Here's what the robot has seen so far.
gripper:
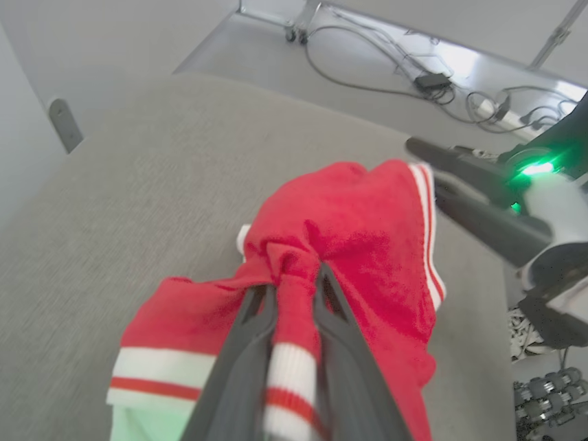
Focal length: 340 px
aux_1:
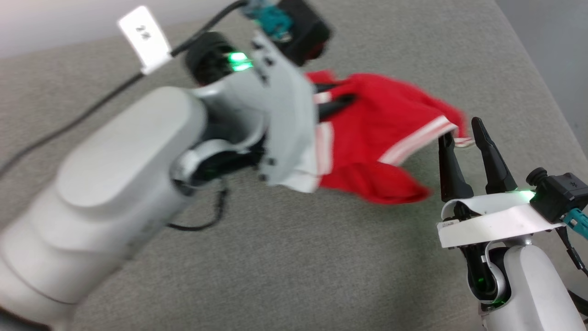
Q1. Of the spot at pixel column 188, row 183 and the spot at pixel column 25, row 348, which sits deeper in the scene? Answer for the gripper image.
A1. The spot at pixel column 188, row 183 is the farther one.

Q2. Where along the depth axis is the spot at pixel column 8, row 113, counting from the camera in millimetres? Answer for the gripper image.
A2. Around 409 mm.

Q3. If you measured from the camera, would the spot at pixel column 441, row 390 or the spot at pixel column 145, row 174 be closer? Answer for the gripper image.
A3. The spot at pixel column 441, row 390.

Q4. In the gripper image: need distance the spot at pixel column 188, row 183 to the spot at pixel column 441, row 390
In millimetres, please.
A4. Roughly 331 mm in a straight line.

